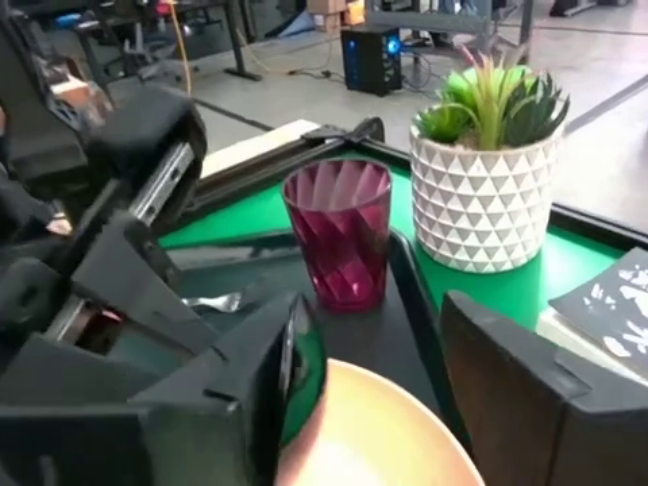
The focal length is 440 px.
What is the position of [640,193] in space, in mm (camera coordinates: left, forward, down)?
(-1393, 1874, -217)

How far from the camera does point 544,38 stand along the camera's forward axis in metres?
4.039

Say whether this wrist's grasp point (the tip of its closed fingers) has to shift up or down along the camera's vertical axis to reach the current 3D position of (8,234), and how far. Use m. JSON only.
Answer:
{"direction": "up", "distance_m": 0.021}

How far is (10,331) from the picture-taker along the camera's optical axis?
0.129 metres

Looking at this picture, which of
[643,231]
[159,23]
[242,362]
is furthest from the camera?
[159,23]

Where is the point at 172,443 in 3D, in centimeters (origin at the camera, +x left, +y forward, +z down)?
(1.4, 4.1, 1.9)

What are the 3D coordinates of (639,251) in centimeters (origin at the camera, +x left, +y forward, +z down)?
(-27.6, 37.4, 0.8)

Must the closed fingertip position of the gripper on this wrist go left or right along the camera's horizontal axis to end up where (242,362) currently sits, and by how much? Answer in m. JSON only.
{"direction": "left", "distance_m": 0.027}

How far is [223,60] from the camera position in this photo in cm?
438.7

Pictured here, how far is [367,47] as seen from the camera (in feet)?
10.542

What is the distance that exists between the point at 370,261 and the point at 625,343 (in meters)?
0.190

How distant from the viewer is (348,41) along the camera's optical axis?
3.282 m

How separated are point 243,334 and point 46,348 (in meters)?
0.077

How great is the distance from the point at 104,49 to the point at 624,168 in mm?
3603

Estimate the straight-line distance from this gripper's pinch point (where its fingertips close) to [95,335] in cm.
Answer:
9.5

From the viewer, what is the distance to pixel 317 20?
4857 mm

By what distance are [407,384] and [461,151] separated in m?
0.182

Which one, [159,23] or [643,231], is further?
[159,23]

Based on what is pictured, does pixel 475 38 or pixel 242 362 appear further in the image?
pixel 475 38

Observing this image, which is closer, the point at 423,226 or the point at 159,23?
the point at 423,226

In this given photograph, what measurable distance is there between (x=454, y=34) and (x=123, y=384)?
3.447 metres

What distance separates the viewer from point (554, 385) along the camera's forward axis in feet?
0.204

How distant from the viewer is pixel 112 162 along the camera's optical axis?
170 mm

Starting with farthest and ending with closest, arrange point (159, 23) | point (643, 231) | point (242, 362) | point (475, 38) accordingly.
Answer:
point (159, 23), point (475, 38), point (643, 231), point (242, 362)

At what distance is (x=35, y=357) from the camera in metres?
0.124

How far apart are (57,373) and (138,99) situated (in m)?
0.112

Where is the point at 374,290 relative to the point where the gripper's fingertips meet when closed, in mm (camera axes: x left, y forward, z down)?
(-30, 275, 24)
